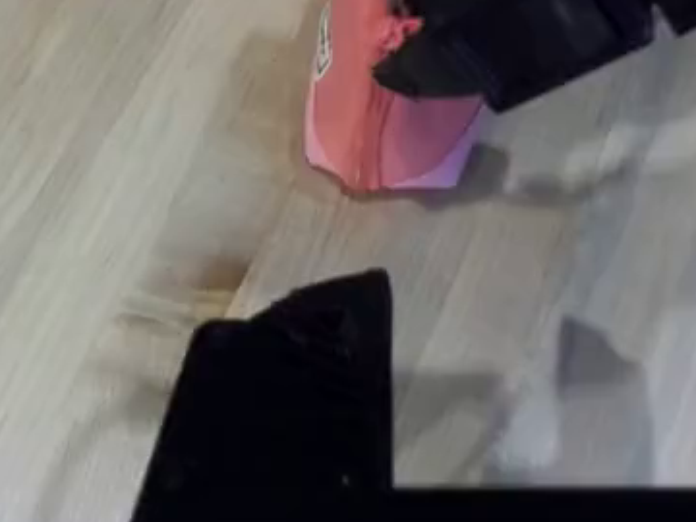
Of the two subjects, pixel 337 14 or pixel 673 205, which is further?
pixel 673 205

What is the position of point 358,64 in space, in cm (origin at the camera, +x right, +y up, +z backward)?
(0.5, 8.2, -29.3)

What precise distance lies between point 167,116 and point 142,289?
0.09 meters

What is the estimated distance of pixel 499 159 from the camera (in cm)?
35.4

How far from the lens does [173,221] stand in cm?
34.1

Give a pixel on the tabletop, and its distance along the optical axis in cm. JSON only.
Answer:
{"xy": [6, 174], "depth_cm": 34.3}

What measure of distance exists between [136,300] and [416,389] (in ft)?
0.45

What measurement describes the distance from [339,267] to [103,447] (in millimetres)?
130

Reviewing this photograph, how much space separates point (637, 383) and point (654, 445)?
0.03 meters

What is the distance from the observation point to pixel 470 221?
346 millimetres

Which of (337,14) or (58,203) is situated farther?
(58,203)

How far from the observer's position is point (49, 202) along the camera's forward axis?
0.34 meters

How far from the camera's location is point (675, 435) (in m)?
0.33

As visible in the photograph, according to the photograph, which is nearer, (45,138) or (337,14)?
(337,14)

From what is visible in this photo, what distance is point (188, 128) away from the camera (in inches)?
13.85

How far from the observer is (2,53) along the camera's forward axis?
1.173 ft

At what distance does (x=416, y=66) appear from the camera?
0.717 feet

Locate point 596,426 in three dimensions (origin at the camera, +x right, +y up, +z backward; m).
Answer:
(0.116, -0.077, -0.325)
